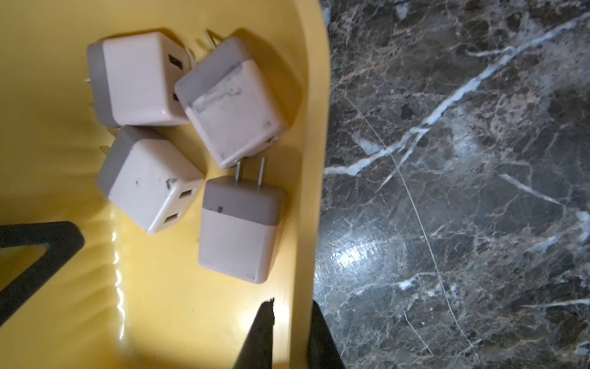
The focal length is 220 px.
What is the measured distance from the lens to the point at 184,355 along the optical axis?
0.523 feet

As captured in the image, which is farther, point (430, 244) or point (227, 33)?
point (430, 244)

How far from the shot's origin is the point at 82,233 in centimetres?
12.1

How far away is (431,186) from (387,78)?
72mm

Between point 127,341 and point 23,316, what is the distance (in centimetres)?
7.0

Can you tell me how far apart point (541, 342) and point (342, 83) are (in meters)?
0.22

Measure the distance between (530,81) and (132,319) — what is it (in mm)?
305

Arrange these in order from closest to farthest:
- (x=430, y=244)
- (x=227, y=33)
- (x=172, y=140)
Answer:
(x=227, y=33) → (x=172, y=140) → (x=430, y=244)

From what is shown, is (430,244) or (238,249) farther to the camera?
(430,244)

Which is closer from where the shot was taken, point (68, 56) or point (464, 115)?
point (68, 56)

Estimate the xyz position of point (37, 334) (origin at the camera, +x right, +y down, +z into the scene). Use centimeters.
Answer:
(-14.2, 7.7, 11.5)

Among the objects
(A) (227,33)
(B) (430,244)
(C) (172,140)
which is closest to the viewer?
(A) (227,33)

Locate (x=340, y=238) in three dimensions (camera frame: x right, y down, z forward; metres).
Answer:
(0.031, 0.035, 0.157)

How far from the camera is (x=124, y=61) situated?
106 millimetres

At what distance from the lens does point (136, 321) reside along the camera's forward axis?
0.16 m

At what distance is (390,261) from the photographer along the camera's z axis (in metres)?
0.16

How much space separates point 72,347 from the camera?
0.424 ft

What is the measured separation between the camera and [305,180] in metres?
0.06

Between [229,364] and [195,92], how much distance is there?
16.8 cm

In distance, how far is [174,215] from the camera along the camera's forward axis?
0.13m

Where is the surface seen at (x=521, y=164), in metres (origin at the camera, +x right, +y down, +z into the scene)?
(0.145, -0.012, 0.149)

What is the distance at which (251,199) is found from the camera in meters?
0.11

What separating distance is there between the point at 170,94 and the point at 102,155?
74 mm
